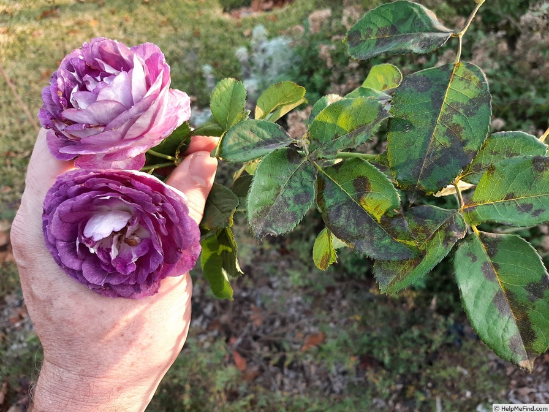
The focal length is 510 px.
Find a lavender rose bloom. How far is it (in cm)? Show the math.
Position in the image: (119, 231)
Edge pixels: (43, 209), (198, 254)
Apparent span = sqrt((198 - 43)**2 + (254 - 209)**2) = 161 px
Actual span ~ 8.8 cm
Distance = focal length * actual span / apparent span = 510 * 8.8 / 161 = 27.9 cm
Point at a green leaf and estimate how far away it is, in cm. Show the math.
Position in the image: (437, 125)
Edge pixels: (408, 189), (465, 64)
Apparent span = sqrt((465 - 408)**2 + (189 - 64)**2) = 137 px
Actual span ~ 6.6 cm
Distance = focal length * actual span / apparent span = 510 * 6.6 / 137 = 24.6 cm
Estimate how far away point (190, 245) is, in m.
0.277
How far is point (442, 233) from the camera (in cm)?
25.6
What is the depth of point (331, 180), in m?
0.259
